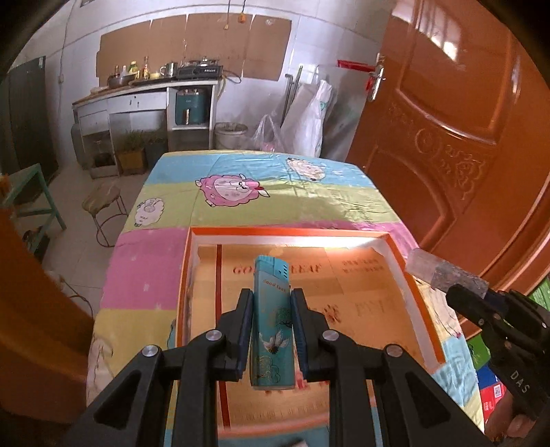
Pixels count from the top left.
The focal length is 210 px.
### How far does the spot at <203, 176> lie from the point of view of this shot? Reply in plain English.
The spot at <203, 176> is at a depth of 15.3 inches.

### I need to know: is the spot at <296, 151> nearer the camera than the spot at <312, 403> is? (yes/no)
No.

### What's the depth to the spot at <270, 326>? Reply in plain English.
The spot at <270, 326> lies at roughly 4.2 inches from the camera.

